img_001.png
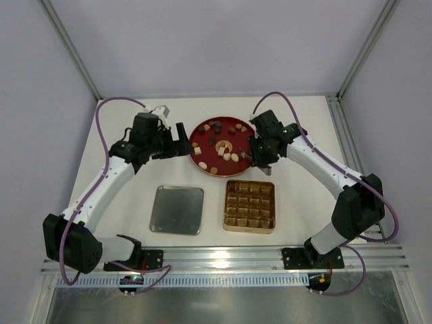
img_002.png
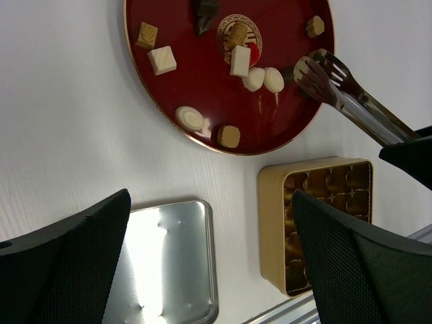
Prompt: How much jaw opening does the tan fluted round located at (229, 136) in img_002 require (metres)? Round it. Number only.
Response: 0.03

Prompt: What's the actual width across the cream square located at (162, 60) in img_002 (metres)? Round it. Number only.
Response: 0.03

